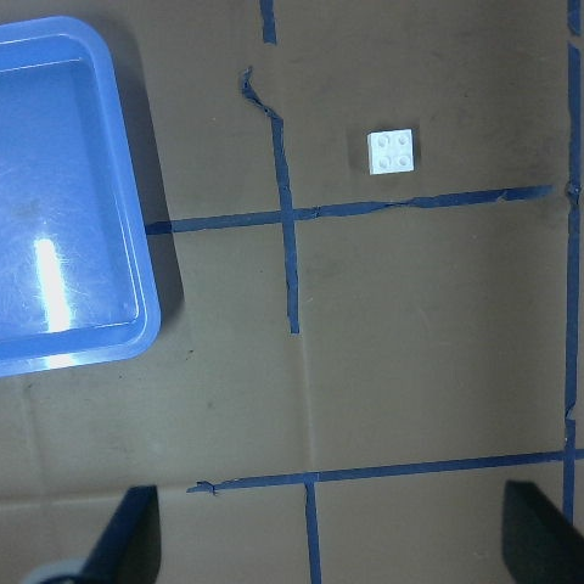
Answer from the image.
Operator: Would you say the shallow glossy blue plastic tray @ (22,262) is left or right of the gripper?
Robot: Left
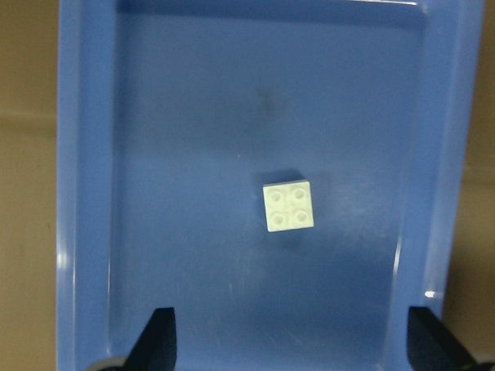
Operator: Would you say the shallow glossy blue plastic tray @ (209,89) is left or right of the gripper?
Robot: Left
